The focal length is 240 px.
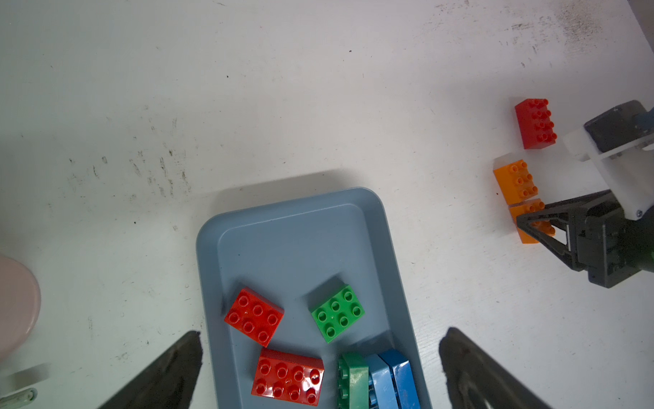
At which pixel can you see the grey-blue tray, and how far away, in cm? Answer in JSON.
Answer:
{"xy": [292, 231], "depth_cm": 27.2}

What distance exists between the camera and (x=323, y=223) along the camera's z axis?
0.920ft

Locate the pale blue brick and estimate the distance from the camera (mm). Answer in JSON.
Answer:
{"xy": [378, 387], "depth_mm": 231}

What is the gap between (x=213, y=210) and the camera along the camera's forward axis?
26.2 cm

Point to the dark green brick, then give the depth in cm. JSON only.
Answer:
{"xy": [353, 387], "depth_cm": 22.5}

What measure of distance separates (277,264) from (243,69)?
225 mm

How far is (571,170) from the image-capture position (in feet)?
1.192

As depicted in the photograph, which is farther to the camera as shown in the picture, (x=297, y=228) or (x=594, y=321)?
(x=594, y=321)

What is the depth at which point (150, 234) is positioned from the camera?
0.247m

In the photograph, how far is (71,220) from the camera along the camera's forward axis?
0.775 feet

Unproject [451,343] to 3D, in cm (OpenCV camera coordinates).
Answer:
(4.6, 4.8, 8.9)

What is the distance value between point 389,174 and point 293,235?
0.141m

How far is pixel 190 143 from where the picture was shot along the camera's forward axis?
0.885 ft

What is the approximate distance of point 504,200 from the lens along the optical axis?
0.333 m

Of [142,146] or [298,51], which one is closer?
[142,146]

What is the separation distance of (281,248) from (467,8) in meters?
0.444

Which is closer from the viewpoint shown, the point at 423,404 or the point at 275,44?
the point at 423,404

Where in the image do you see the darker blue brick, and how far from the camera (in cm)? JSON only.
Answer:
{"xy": [402, 383], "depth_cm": 23.5}

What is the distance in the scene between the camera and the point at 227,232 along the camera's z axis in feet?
0.848

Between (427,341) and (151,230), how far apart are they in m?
0.324

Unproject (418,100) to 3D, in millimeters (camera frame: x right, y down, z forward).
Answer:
(126, -134, 335)
